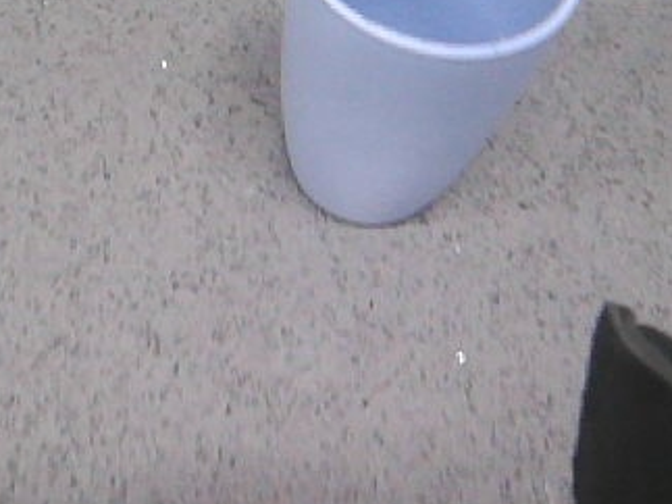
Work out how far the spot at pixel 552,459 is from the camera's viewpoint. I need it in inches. 12.4 inches.
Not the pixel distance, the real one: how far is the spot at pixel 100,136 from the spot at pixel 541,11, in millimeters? 152 millimeters.
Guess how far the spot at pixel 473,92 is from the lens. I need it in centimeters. 26.1 centimeters.
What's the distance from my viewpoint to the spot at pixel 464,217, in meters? 0.350 meters.
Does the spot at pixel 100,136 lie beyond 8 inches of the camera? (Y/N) Y.
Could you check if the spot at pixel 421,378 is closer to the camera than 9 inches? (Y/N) N.
